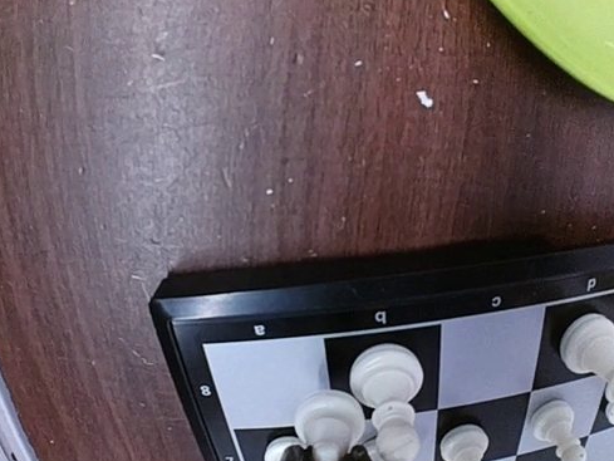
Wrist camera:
Depth estimate for the spot at [379, 255], please. Report lengths in cm. Answer in a sentence.
The scene depth at the spot at [379, 255] is 12 centimeters.
how far is the spot at [416, 269] from the spot at [43, 312] in real life
Report lengths in cm. Reply in plain English.
Straight-line distance, the spot at [43, 312] to the spot at [416, 269]: 12 centimeters.
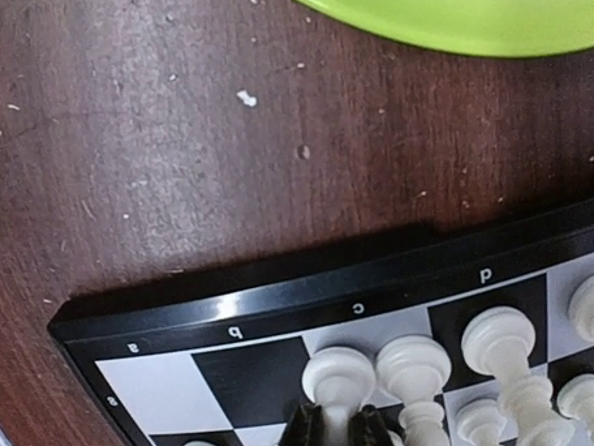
Depth estimate for the spot at [588, 213], please. Report lengths in cm. Answer in a sentence.
The scene depth at the spot at [588, 213] is 9 centimeters.
how far is the spot at [297, 416] from the spot at [588, 213] in real life
Report lengths in cm. Reply in plain English.
Straight-line distance, the spot at [588, 213] to the spot at [297, 416]: 8 centimeters.
